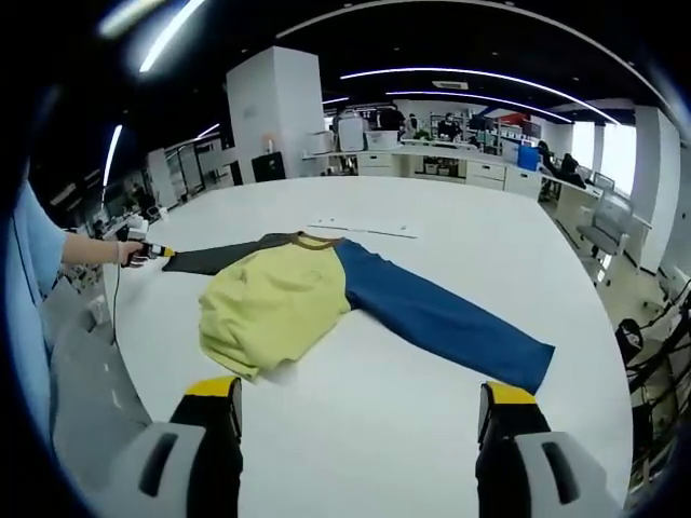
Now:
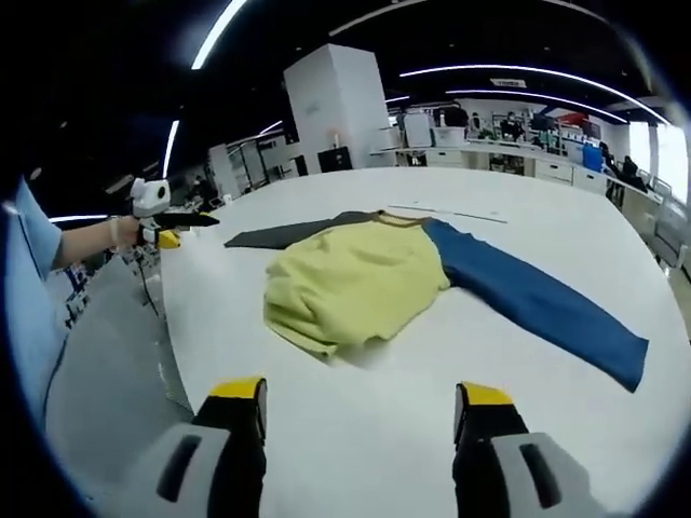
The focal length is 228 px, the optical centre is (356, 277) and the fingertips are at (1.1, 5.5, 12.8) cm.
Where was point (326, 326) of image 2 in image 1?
[248, 352]
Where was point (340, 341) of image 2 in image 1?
[259, 365]
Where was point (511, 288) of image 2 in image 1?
[407, 309]
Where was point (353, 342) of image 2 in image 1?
[268, 366]
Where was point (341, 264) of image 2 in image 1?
[259, 294]
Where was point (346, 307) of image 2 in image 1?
[262, 335]
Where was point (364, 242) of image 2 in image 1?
[280, 269]
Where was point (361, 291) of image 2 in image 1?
[275, 319]
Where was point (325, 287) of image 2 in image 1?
[246, 316]
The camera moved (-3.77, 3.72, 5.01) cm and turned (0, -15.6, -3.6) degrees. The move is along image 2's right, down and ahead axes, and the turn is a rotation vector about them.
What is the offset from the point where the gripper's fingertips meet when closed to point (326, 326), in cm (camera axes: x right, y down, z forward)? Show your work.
In image 1: (248, 352)
Lens distortion: too large to triangulate
Depth ≈ 22.3 cm
Right of the camera = (x − centre x) × depth ÷ focal length = (326 − 356) × 22.3 ÷ 228 = -2.9 cm
Down from the camera = (y − centre y) × depth ÷ focal length = (326 − 277) × 22.3 ÷ 228 = 4.8 cm
Offset = (right, down, depth) − fingertips = (-2.9, 4.8, 22.3) − (1.1, 5.5, 12.8) = (-4.0, -0.7, 9.5) cm
Between the fingers? no
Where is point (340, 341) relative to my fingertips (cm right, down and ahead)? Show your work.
In image 1: (259, 365)
Lens distortion: too large to triangulate
Depth ≈ 21.2 cm
Right of the camera ≈ -1.6 cm
Down from the camera ≈ 6.2 cm
Offset = (right, down, depth) − fingertips = (-1.6, 6.2, 21.2) − (1.1, 5.5, 12.8) = (-2.7, 0.7, 8.4) cm
Between the fingers? no
